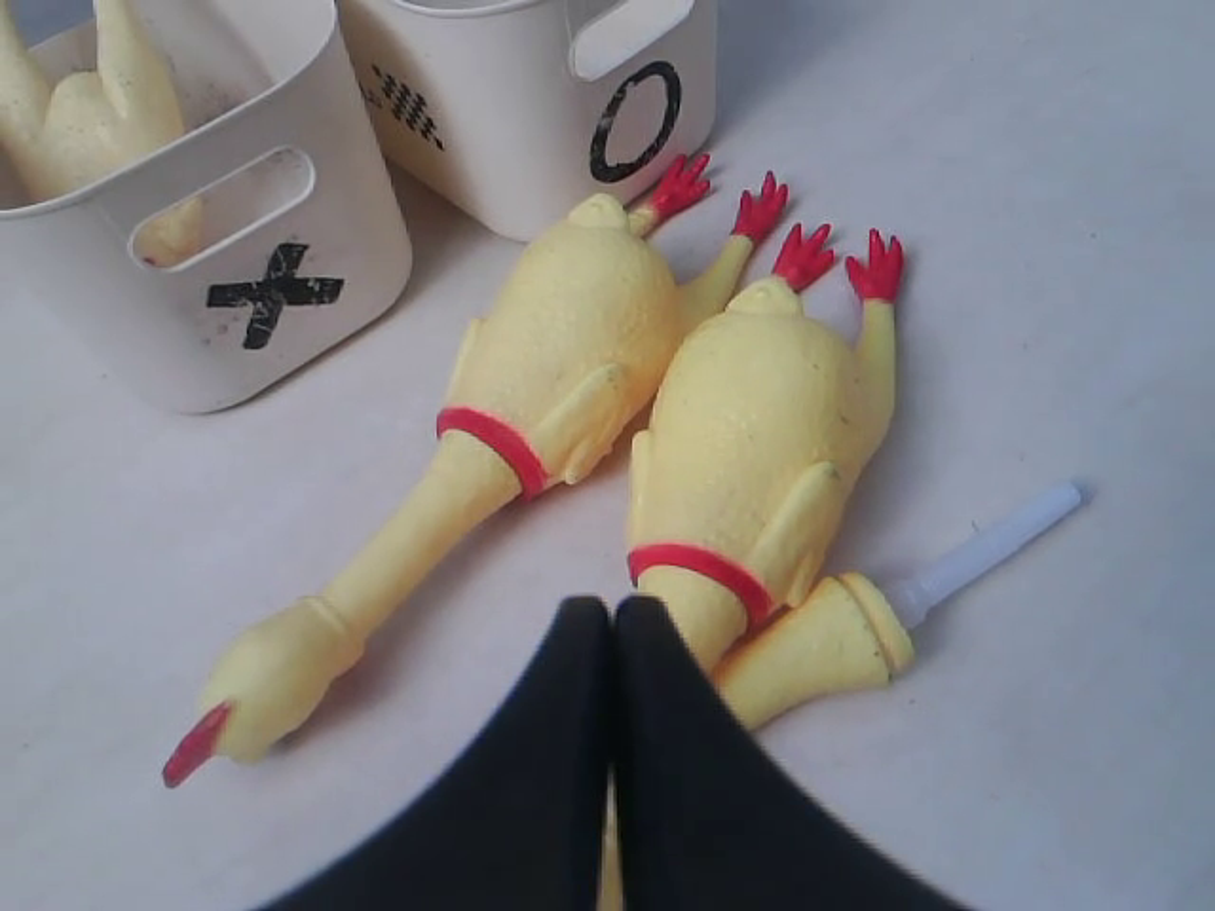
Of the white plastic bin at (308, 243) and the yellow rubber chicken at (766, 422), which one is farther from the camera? The white plastic bin.
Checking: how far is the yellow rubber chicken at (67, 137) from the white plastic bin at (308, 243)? About 6.0 inches.
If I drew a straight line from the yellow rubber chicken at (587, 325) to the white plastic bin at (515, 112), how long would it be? About 4.4 inches.
